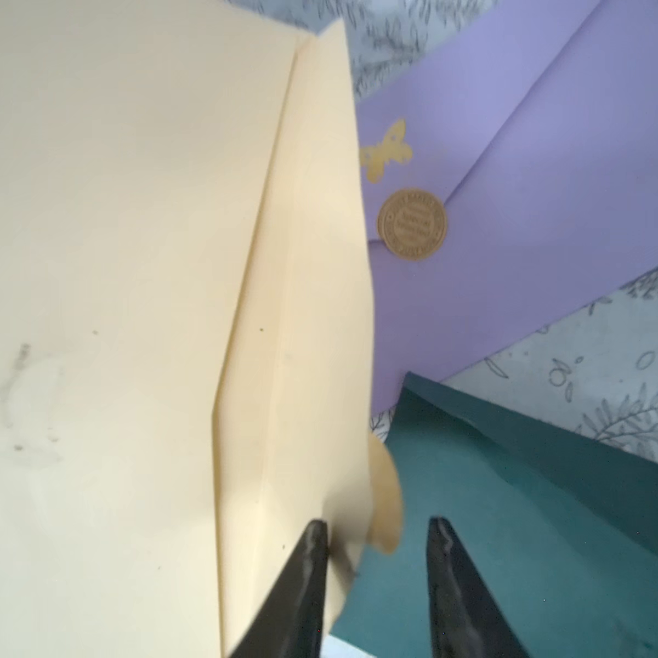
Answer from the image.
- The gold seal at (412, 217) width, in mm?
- I'd put it at 28 millimeters.
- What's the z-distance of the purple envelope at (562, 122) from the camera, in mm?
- 137 millimeters, roughly.
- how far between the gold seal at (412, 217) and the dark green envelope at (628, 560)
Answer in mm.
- About 142 millimeters.
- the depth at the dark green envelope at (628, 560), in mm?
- Approximately 133 millimeters.
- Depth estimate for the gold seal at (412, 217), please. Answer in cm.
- Approximately 14.8 centimeters.
